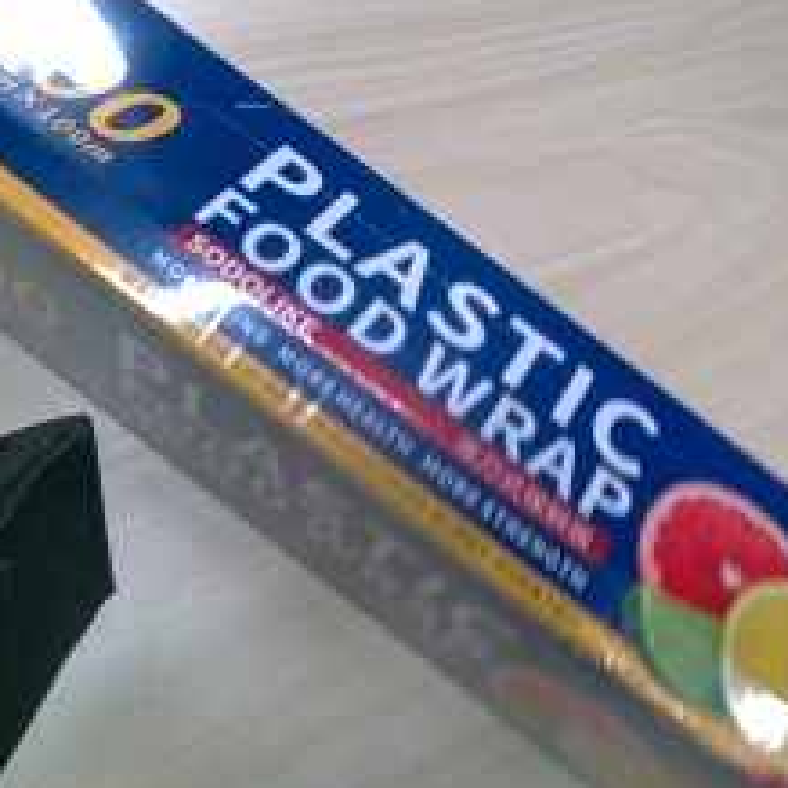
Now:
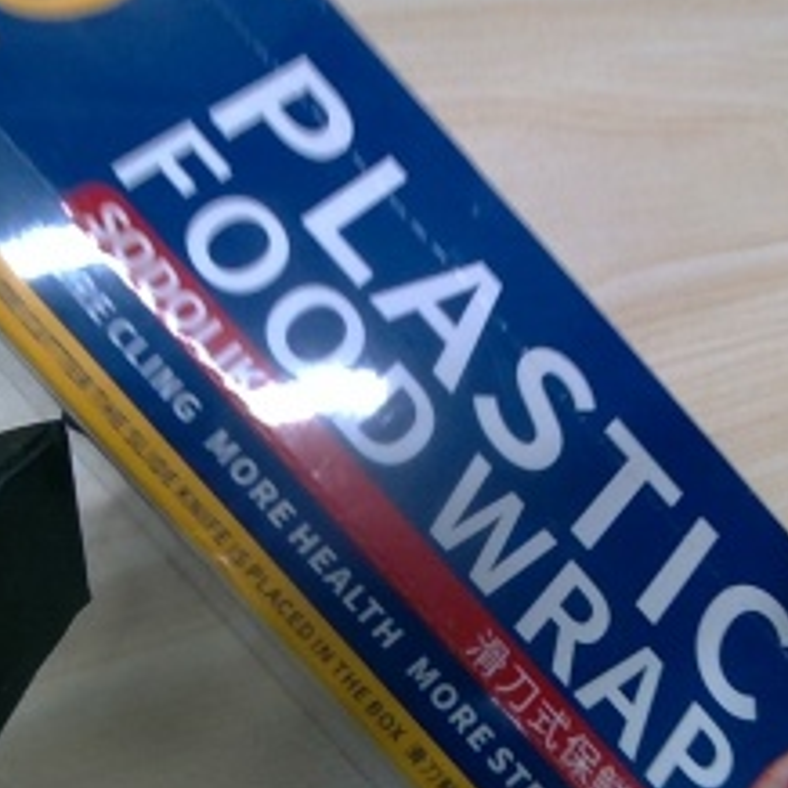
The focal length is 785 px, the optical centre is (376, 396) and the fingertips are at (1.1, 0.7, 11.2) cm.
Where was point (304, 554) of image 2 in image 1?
[346, 408]
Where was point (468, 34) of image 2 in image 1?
[375, 132]
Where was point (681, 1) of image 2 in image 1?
[518, 89]
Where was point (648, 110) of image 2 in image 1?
[511, 163]
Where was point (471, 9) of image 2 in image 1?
[374, 115]
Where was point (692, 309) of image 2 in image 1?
[573, 291]
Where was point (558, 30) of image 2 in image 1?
[436, 121]
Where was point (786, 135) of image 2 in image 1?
[613, 164]
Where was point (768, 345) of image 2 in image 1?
[634, 307]
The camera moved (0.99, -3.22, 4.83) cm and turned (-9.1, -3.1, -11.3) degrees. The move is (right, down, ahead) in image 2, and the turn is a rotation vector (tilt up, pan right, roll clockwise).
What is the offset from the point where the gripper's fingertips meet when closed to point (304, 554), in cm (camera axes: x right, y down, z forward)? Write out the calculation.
In image 1: (346, 408)
Lens distortion: small
With the camera's turn undone = (346, 408) rotated by (9.1, 3.1, 11.3) degrees = (399, 281)
Shift in y = 281 - 554 = -273 px
Pixels from centre = 281 - 396 = -115 px
Depth = (focal length · move down - pixels from centre · move ahead) / shift = (785 · (-3.22) - (-115) · 4.83) / (-273) = (-2527.7 - (-555.45)) / (-273) = -1972.25 / (-273) = 7.2 cm
Right of the camera = (x - centre x) · depth / focal length = (304 - 376) · 7.2 / 785 = -0.7 cm
Down from the camera = (y - centre y) · depth / focal length = (554 - 396) · 7.2 / 785 = 1.4 cm
Offset = (right, down, depth) - fingertips = (-0.7, 1.4, 7.2) - (1.1, 0.7, 11.2) = (-1.8, 0.7, -4.0) cm
Would the fingertips close on that exact spot? maybe
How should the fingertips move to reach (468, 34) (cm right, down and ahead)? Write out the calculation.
In image 1: (375, 132)
Lens distortion: small
With the camera's turn undone = (375, 132) rotated by (9.1, 3.1, 11.3) degrees = (487, -6)
Shift in y = -6 - 34 = -40 px
Pixels from centre = -6 - 396 = -402 px
Depth = (focal length · move down - pixels from centre · move ahead) / shift = (785 · (-3.22) - (-402) · 4.83) / (-40) = (-2527.7 - (-1941.66)) / (-40) = -586.04 / (-40) = 14.7 cm
Right of the camera = (x - centre x) · depth / focal length = (468 - 376) · 14.7 / 785 = 1.7 cm
Down from the camera = (y - centre y) · depth / focal length = (34 - 396) · 14.7 / 785 = -6.8 cm
Offset = (right, down, depth) - fingertips = (1.7, -6.8, 14.7) - (1.1, 0.7, 11.2) = (0.6, -7.5, 3.5) cm
Would the fingertips close on that exact spot? no
